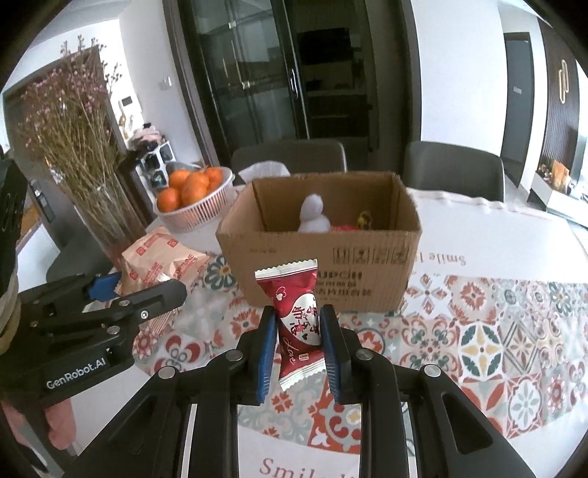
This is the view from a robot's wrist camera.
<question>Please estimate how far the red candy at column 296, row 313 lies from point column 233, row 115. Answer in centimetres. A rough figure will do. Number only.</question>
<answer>174</answer>
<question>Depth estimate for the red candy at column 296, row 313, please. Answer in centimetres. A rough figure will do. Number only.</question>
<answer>11</answer>
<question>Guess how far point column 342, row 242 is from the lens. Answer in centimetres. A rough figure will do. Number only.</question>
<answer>23</answer>
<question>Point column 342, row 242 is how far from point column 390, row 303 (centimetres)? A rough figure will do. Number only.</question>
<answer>13</answer>
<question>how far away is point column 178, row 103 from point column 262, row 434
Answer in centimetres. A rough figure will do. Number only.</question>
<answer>194</answer>
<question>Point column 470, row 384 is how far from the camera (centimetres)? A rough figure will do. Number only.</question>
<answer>20</answer>
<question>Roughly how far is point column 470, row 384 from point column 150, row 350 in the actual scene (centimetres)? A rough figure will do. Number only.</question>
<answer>51</answer>
